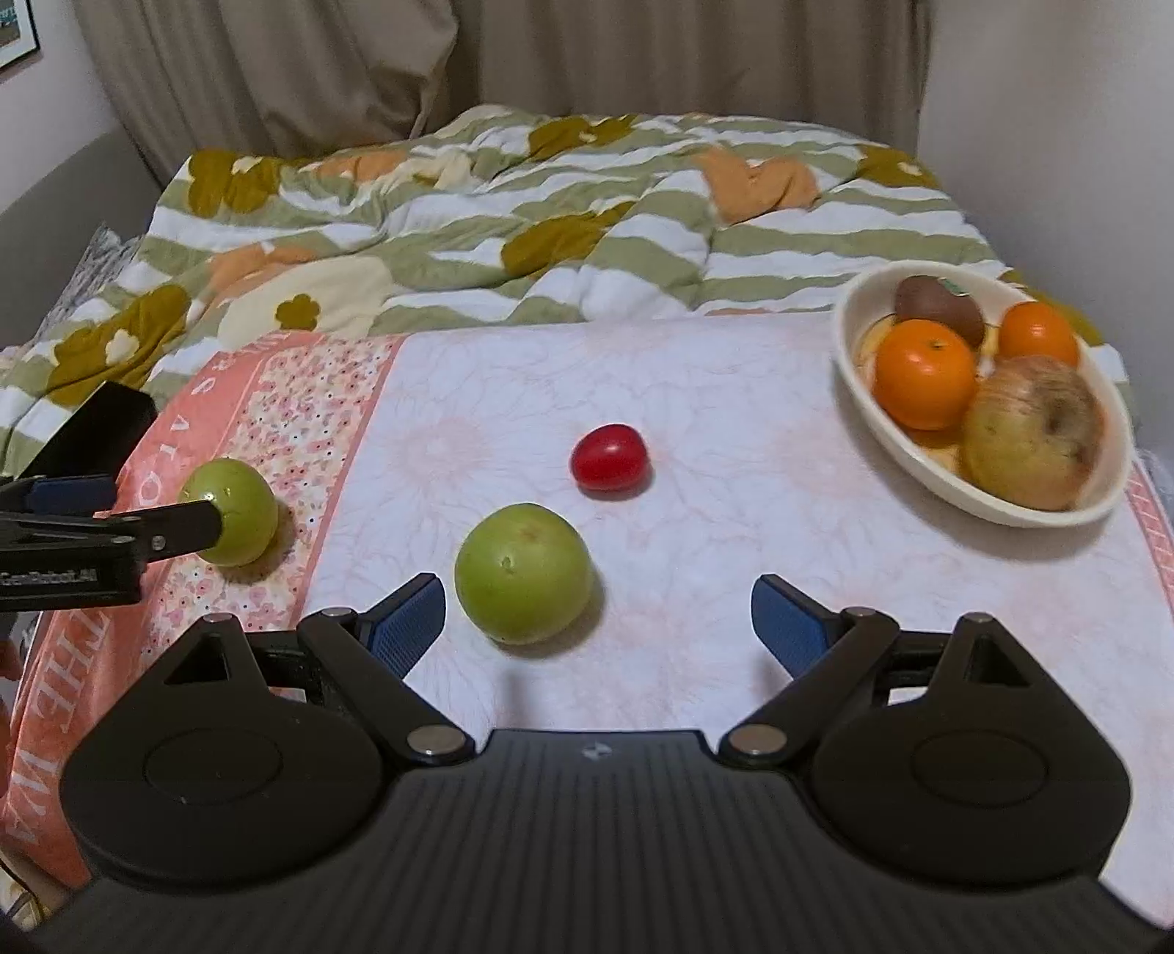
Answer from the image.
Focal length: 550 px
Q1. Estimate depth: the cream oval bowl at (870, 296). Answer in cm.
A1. about 28.8 cm

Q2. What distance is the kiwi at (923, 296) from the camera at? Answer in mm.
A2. about 263 mm

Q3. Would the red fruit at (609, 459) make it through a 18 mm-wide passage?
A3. no

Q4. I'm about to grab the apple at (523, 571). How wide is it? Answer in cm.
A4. about 5.1 cm

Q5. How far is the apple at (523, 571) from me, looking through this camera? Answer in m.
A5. about 0.185 m

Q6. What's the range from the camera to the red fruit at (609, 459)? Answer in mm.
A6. about 239 mm

